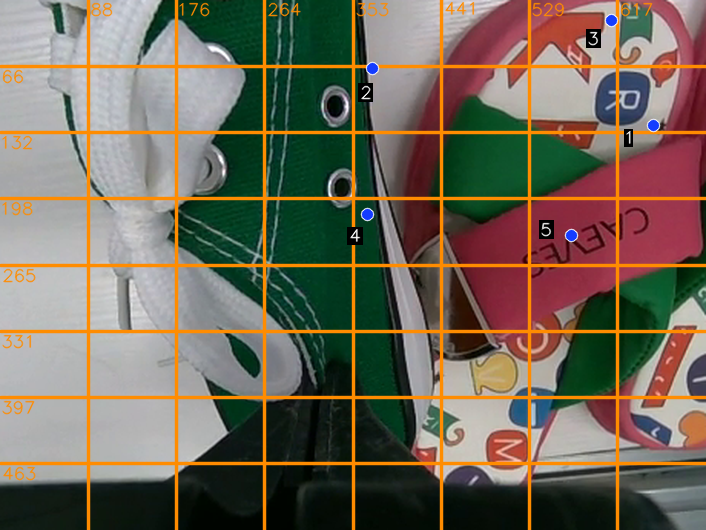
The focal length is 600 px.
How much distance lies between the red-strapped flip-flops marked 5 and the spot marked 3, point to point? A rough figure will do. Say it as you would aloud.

nine centimetres

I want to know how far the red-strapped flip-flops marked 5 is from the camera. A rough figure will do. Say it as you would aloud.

twenty-two centimetres

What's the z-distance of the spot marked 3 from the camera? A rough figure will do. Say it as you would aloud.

twenty-four centimetres

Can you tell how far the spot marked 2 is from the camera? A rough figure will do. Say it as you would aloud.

twenty-eight centimetres

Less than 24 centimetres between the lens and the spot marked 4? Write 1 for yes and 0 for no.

1

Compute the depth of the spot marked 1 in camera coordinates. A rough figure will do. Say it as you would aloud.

twenty-six centimetres

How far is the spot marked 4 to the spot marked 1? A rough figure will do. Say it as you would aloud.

eighteen centimetres

